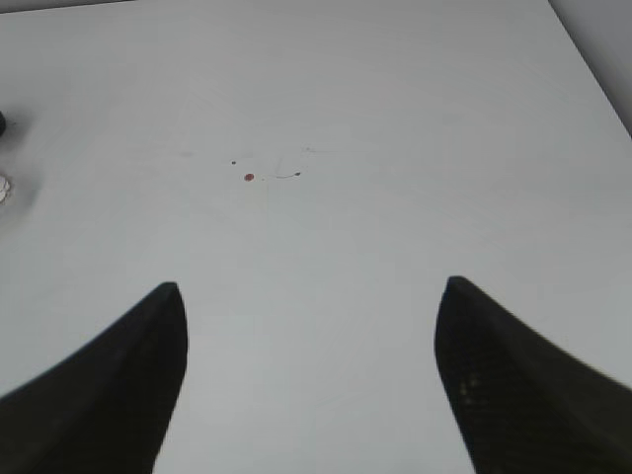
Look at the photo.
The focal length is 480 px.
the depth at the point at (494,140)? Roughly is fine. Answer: 18 inches
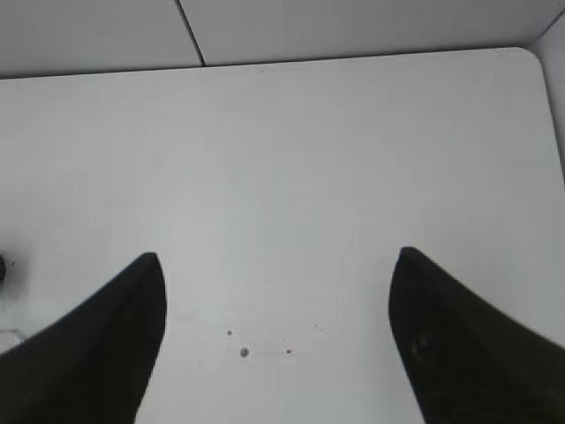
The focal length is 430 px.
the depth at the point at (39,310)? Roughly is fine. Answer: 18 inches
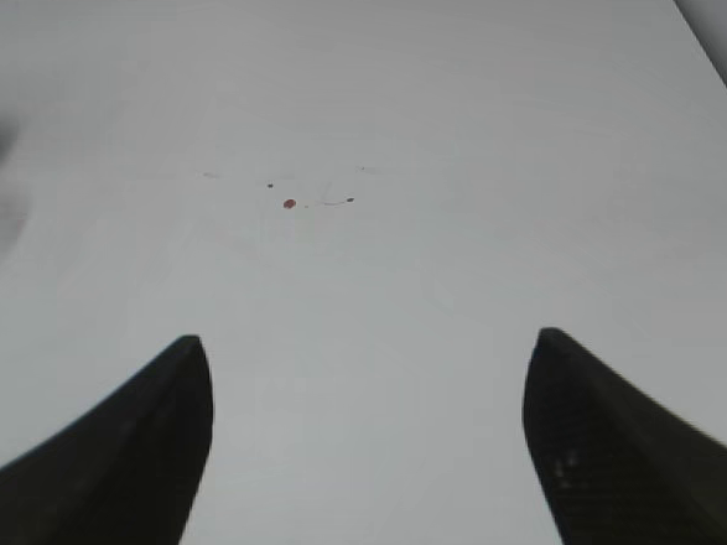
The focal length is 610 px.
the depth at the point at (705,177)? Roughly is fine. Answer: 17 inches
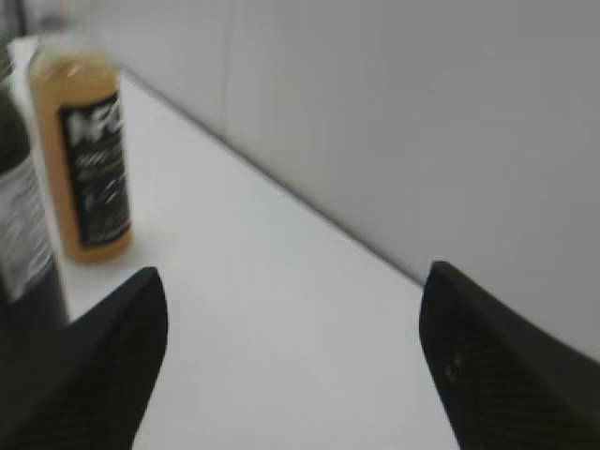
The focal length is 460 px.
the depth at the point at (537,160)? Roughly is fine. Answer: 11 inches
